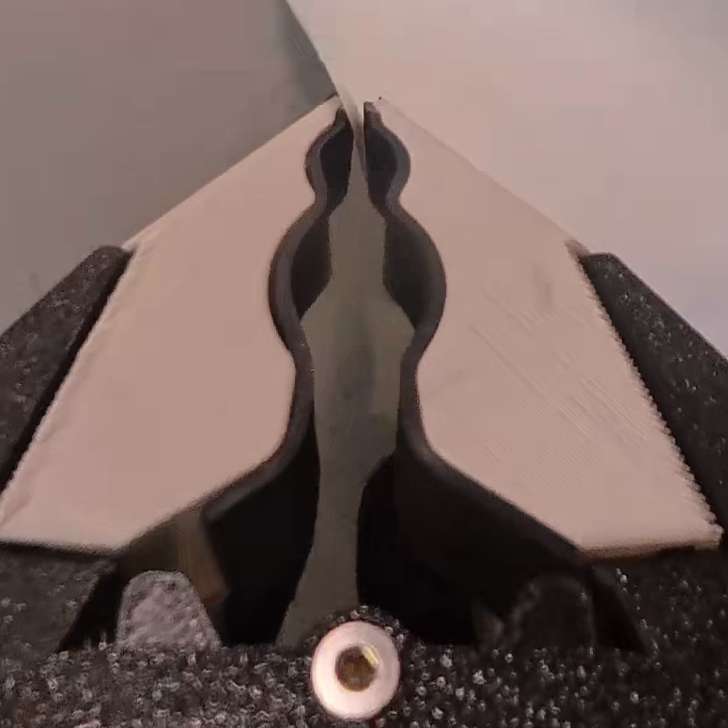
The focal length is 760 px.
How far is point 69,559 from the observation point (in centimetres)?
6.9

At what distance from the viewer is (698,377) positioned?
0.267ft

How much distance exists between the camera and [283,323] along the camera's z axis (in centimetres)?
8.8

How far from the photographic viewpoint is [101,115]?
0.16 m

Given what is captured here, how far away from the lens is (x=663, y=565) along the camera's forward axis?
68 millimetres

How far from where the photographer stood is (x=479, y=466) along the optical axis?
7.5 cm

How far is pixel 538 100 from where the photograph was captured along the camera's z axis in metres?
0.17

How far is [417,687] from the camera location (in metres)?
0.06

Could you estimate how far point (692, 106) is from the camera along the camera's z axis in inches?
7.01
